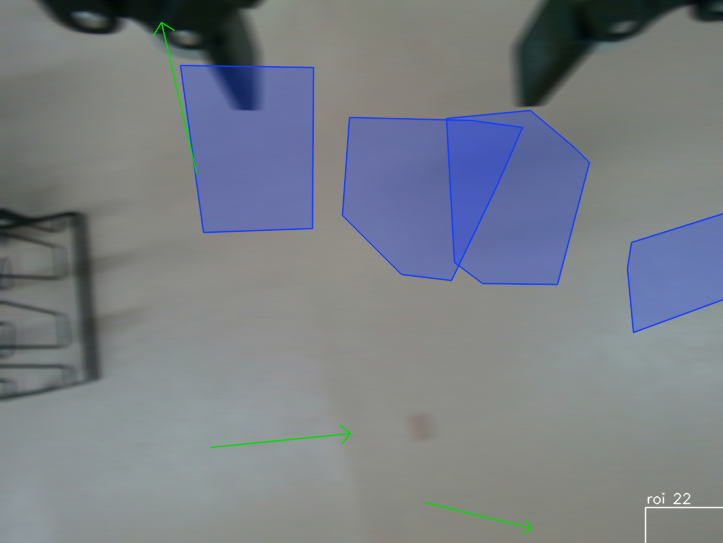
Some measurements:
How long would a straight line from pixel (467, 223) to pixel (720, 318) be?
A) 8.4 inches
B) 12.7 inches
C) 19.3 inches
B
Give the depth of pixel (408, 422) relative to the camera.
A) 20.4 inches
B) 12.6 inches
A
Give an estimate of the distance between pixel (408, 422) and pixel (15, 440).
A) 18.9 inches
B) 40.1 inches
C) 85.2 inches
A
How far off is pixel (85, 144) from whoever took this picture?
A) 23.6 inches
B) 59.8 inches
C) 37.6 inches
A
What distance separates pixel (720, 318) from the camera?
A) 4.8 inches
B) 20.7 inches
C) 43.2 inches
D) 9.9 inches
B
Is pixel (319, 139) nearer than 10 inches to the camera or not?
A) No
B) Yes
A
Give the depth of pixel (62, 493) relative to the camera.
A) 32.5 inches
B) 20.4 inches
B
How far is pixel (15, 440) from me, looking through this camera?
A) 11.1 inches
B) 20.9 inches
B
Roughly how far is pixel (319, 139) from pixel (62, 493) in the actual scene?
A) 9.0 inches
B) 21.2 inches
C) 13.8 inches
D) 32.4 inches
B
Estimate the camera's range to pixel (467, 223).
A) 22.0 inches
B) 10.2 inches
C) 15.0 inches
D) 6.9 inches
A
